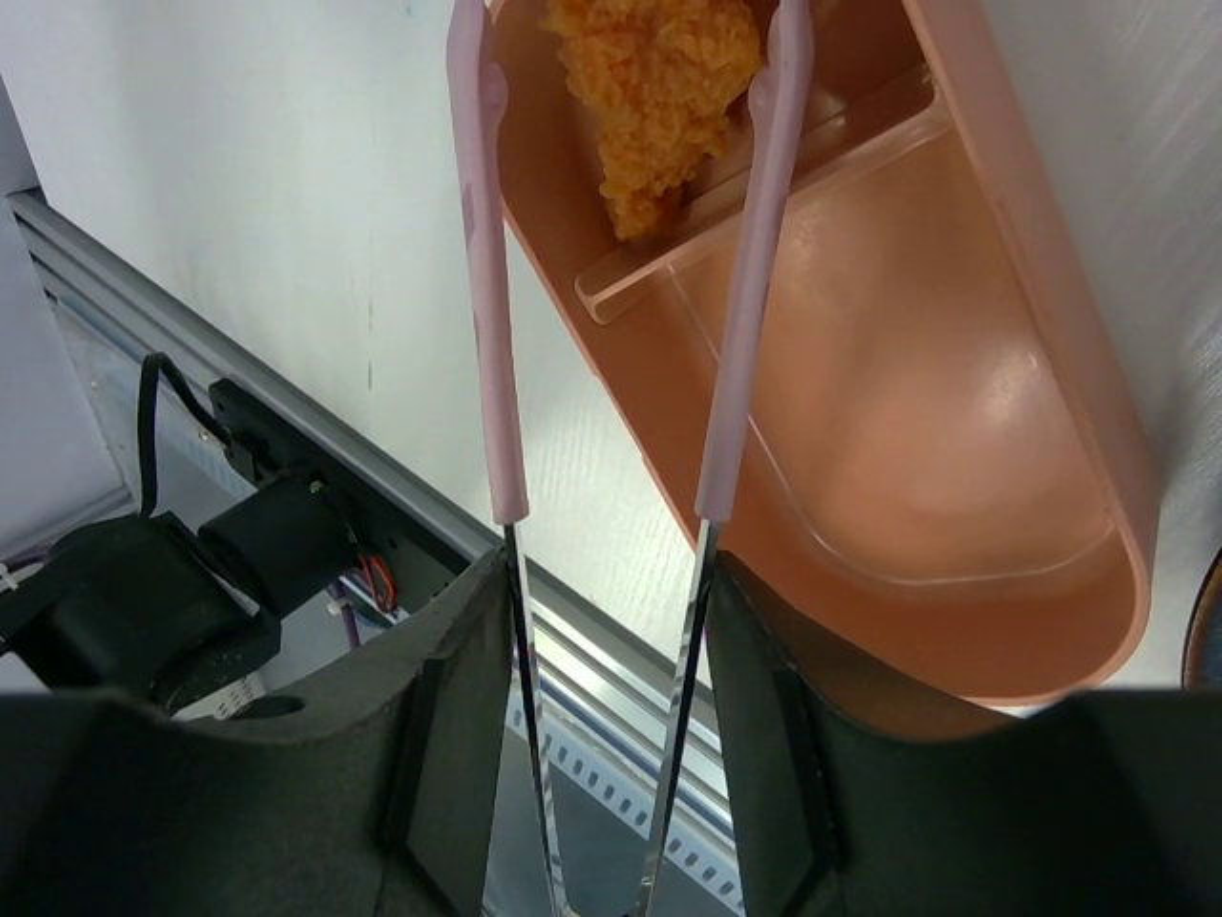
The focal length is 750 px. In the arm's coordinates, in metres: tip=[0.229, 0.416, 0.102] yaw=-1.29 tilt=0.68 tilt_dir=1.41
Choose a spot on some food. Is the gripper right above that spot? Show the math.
Food: pixel (659, 67)
Spot straight below the gripper: (795, 394)
Offset right in the picture ~ -0.024 m
Offset up in the picture ~ 0.082 m
Picture right, in the arm's axes = (cos(yaw), sin(yaw)) = (cos(-1.29), sin(-1.29)) = (0.277, -0.961)
Picture up, in the arm's axes = (-sin(yaw), cos(yaw)) = (0.961, 0.277)
Move = offset right * picture right + offset up * picture up = -0.024 * (0.277, -0.961) + 0.082 * (0.961, 0.277) = (0.072, 0.046) m
Target = tip + move = (0.229, 0.416) + (0.072, 0.046) = (0.301, 0.462) m
Distance to move = sqrt(0.072**2 + 0.046**2) = 0.085 m
Lined up (within 0.02 m)? 0.085 >= 0.02, so no
